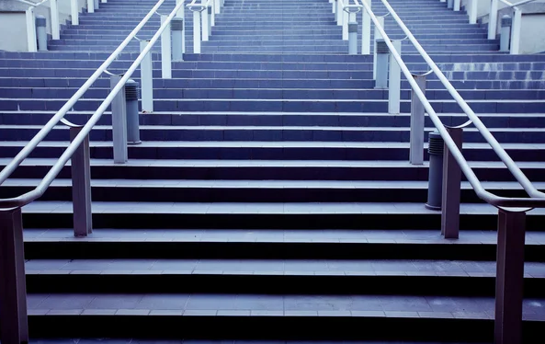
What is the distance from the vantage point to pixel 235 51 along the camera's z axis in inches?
394

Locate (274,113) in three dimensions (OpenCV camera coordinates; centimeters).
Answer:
(2, -71, 661)

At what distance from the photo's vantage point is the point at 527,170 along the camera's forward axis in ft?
17.3

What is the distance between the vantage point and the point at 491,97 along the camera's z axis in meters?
7.19

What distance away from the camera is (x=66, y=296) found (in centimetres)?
381

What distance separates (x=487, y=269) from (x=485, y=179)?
1539mm

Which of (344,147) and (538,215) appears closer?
(538,215)

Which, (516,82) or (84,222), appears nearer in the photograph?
(84,222)

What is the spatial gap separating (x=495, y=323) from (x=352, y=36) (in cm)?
652

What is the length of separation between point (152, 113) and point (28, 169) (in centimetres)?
167

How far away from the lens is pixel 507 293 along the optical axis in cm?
298

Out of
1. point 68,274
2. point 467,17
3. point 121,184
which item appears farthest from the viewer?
point 467,17

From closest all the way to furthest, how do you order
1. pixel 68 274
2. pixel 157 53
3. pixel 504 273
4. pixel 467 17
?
pixel 504 273, pixel 68 274, pixel 157 53, pixel 467 17

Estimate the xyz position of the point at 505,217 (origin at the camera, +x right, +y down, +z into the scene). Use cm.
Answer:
(127, 25, 296)

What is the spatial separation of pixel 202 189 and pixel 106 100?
114 centimetres

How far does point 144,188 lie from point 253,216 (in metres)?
1.08

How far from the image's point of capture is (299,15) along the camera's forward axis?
12313mm

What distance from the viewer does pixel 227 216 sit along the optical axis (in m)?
4.56

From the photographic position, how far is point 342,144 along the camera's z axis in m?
5.91

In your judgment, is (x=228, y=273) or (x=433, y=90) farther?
(x=433, y=90)

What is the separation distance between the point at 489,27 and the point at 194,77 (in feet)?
19.8

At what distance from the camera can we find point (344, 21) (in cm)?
1048

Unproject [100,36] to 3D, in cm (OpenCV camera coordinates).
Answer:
(-346, -273, 1097)
